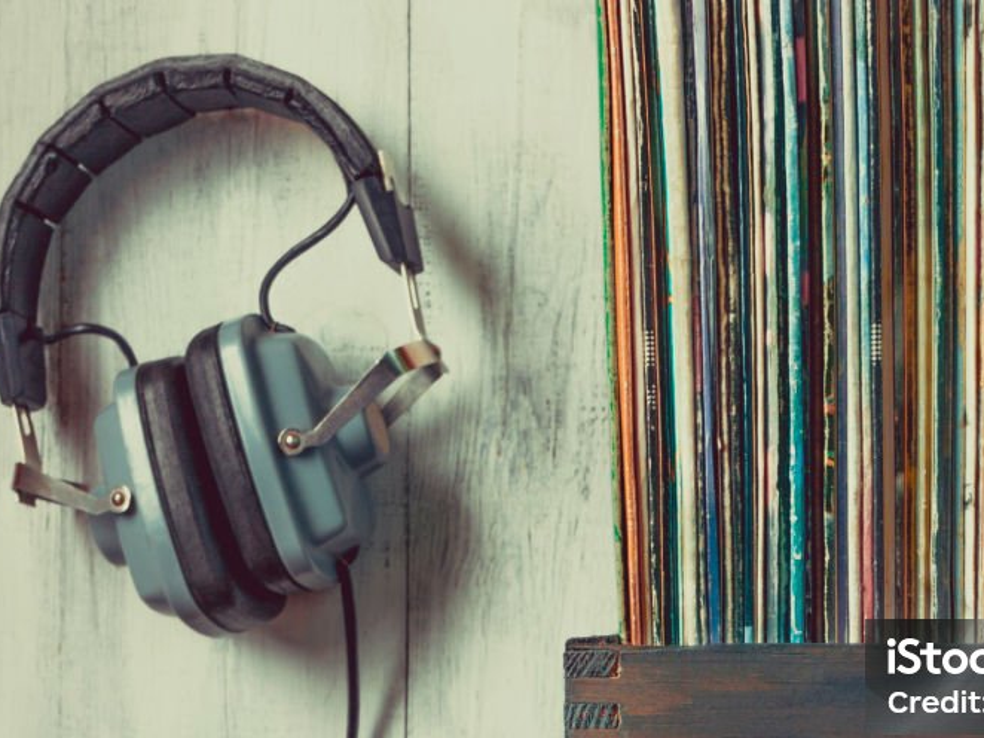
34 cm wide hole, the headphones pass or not Yes
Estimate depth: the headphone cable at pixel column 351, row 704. 61.6 cm
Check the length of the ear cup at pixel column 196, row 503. 10.0 cm
